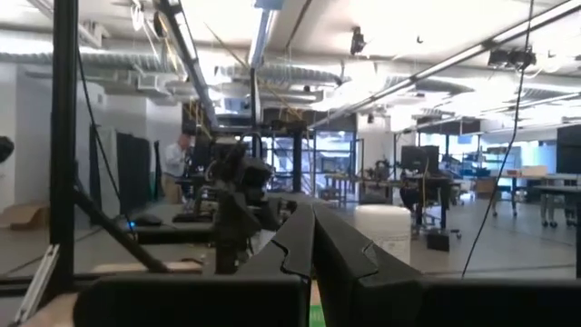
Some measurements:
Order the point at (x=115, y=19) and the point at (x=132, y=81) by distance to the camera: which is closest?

The point at (x=115, y=19).

